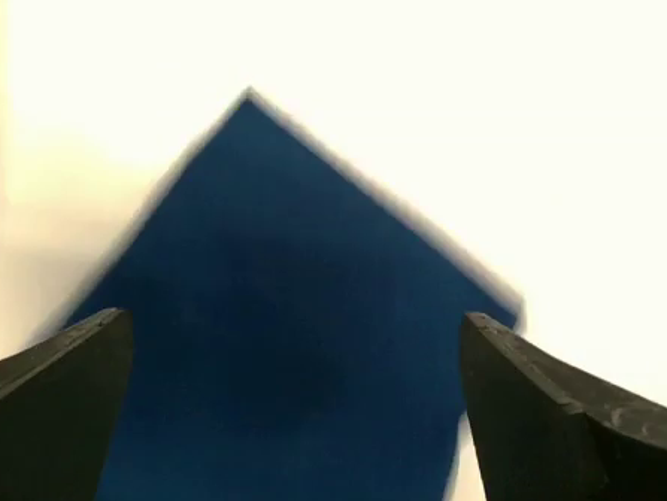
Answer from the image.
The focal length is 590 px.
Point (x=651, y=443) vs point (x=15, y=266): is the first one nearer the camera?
Yes
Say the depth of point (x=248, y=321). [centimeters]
23.6
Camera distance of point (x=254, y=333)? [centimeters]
23.7
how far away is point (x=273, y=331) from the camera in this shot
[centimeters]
23.8
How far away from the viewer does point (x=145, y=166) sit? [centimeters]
22.1
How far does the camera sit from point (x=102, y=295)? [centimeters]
22.7
